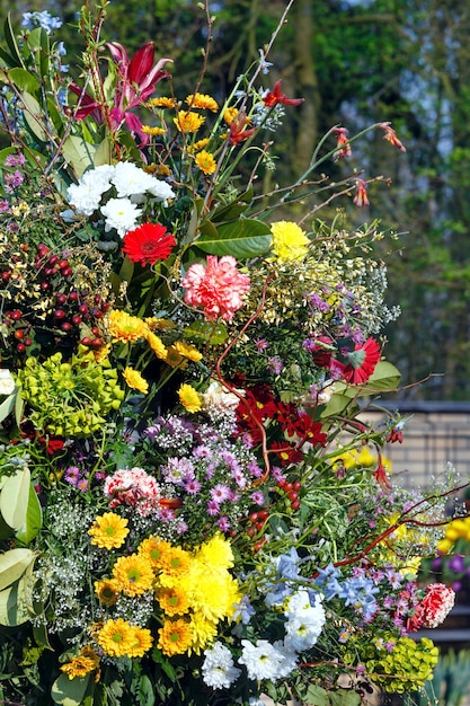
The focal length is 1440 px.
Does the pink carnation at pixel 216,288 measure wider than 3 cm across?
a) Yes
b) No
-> a) Yes
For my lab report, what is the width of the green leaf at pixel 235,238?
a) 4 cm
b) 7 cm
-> a) 4 cm
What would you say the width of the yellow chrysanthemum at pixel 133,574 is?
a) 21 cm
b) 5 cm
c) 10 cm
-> b) 5 cm
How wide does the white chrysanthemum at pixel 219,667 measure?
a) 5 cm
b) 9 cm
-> a) 5 cm
